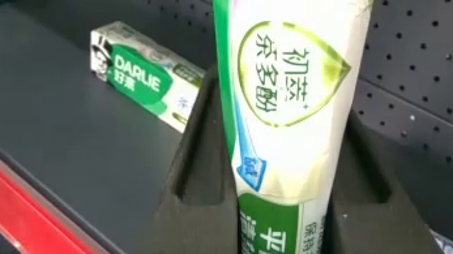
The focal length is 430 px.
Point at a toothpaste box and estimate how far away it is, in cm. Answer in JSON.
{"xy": [133, 64], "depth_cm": 42.6}
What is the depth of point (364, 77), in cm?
45.0
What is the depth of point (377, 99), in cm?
45.2
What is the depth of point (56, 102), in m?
0.422
